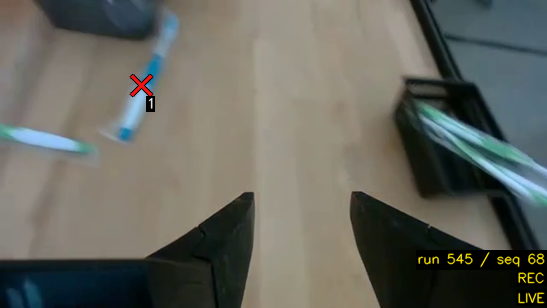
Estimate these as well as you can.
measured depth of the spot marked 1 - 31.8 cm
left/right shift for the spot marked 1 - left: 16.7 cm
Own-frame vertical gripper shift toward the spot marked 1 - up
